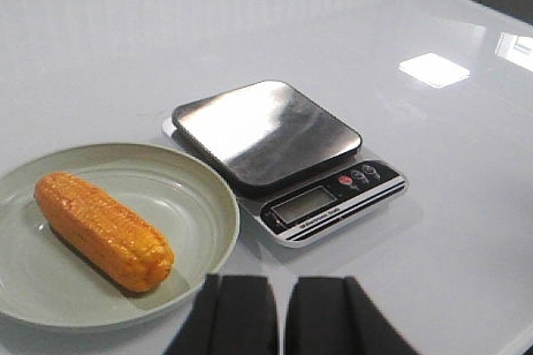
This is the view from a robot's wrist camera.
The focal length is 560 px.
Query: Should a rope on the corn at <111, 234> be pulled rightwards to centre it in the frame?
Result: yes
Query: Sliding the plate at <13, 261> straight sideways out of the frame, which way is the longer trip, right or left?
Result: right
